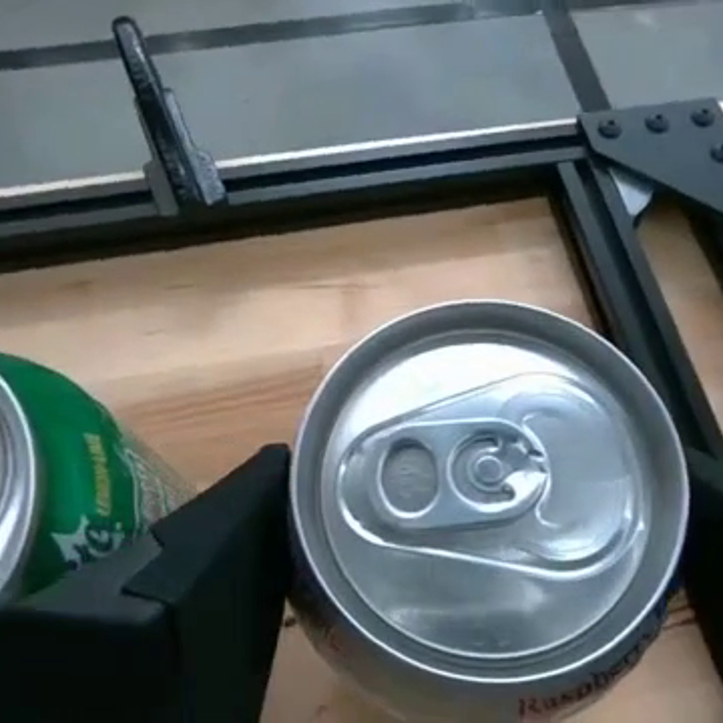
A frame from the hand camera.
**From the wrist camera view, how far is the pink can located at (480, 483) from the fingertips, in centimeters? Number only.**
2.0

